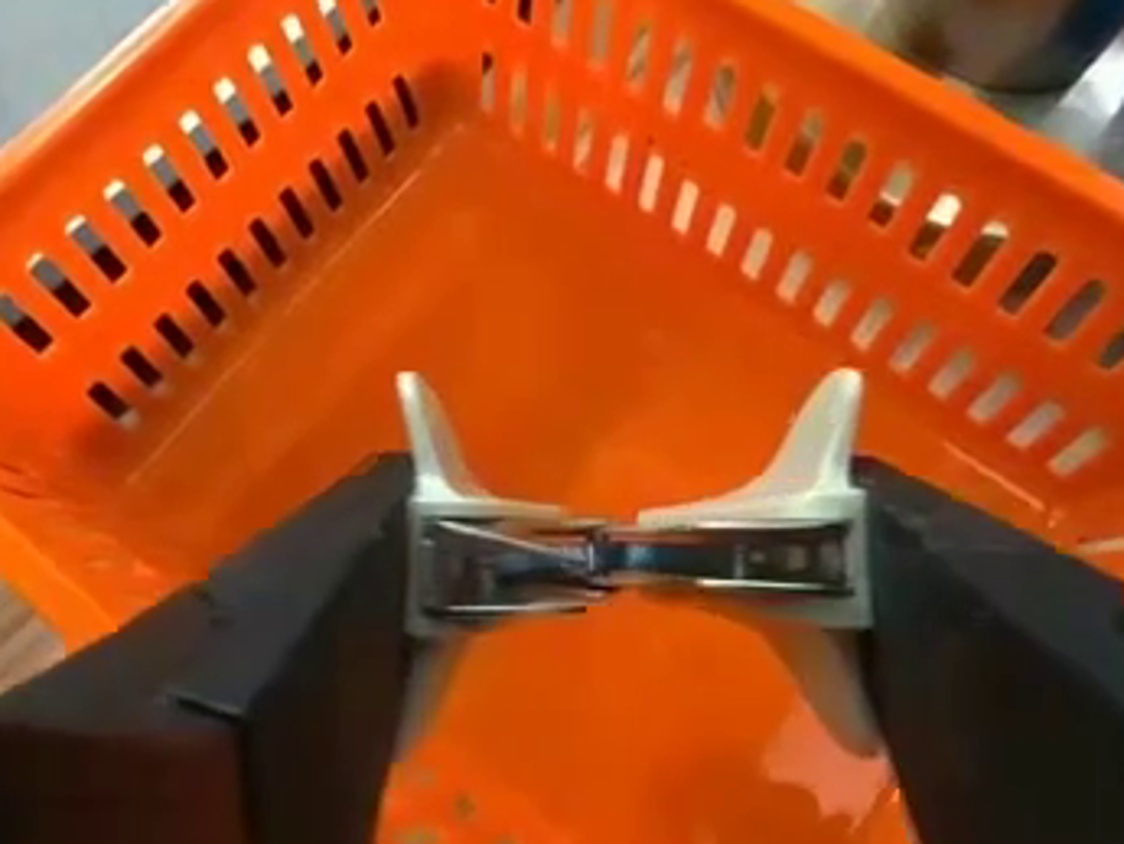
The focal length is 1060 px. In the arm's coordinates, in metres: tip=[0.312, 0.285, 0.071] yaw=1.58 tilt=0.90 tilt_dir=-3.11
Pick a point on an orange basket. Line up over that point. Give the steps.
Orange basket: at (242, 171)
Going straight down, the gripper lands at: (620, 672)
Gap right in the image ≈ -0.056 m
Gap up in the image ≈ 0.067 m
Image right, in the arm's axes = (cos(yaw), sin(yaw)) = (cos(1.58), sin(1.58)) = (-0.009, 1.000)
Image up, in the arm's axes = (-sin(yaw), cos(yaw)) = (-1.000, -0.009)
Move = gap right × image right + gap up × image up = -0.056 × (-0.009, 1.000) + 0.067 × (-1.000, -0.009) = (-0.066, -0.057) m
New position = tip + move = (0.312, 0.285) + (-0.066, -0.057) = (0.246, 0.228) m
Distance to move = √((-0.066)² + (-0.057)²) = 0.087 m
Already lined up (within 0.02 m)? 0.087 ≥ 0.02, so no
